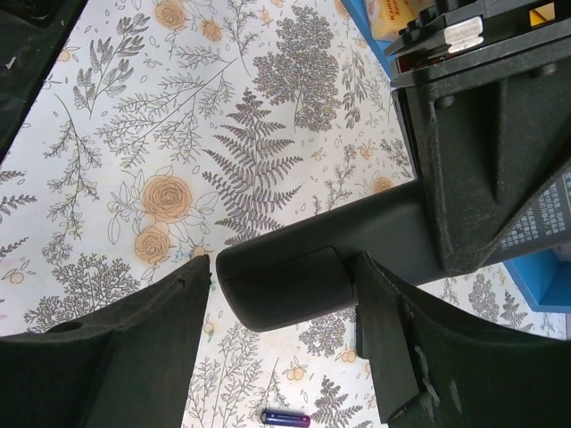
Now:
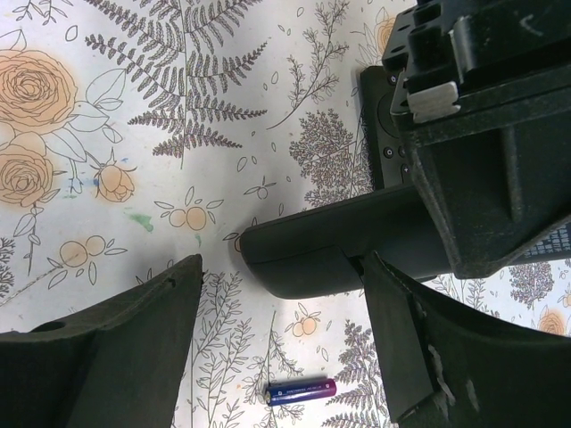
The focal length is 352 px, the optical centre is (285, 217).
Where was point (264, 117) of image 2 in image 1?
hidden
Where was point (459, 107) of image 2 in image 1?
moved
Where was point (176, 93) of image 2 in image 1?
[244, 209]
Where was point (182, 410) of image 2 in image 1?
[209, 413]
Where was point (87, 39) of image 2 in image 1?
[203, 173]
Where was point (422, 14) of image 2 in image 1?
moved
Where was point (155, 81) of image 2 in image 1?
[234, 201]
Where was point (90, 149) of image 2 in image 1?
[191, 235]
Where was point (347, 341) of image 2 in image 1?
[322, 391]
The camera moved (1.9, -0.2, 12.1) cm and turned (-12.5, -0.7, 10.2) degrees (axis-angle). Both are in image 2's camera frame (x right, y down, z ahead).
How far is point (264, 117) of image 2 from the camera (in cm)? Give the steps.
Same point in image 1: hidden, so can't triangulate
Estimated depth: about 21.1 cm
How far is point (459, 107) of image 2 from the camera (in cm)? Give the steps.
Same point in image 1: it moved, so can't triangulate
Estimated depth: about 7.4 cm
